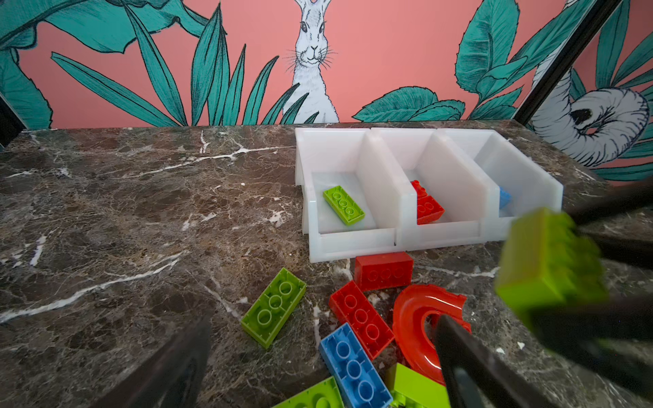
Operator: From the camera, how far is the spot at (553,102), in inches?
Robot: 25.1 in.
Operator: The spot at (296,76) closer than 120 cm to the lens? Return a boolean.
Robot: True
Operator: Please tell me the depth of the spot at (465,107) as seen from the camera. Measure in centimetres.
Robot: 64.4 cm.
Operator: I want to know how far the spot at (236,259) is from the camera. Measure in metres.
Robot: 0.277 m.
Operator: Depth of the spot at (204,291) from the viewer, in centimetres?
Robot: 24.8 cm.
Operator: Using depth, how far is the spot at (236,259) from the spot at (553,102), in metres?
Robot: 0.892 m.
